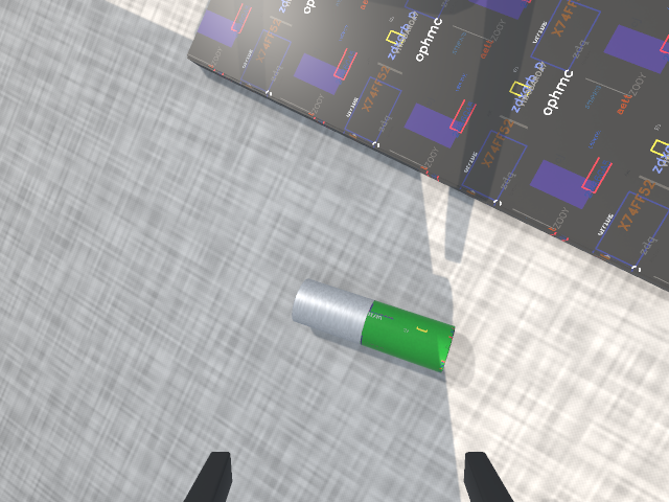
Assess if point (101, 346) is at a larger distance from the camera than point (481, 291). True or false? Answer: true
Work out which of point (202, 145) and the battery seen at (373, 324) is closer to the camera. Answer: battery seen at (373, 324)
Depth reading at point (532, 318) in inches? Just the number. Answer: 8.2
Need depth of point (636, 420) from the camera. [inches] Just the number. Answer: 7.8
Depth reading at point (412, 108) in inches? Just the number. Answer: 8.2
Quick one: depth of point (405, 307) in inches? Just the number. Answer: 8.8
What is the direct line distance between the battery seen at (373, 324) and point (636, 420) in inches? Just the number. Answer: 4.5
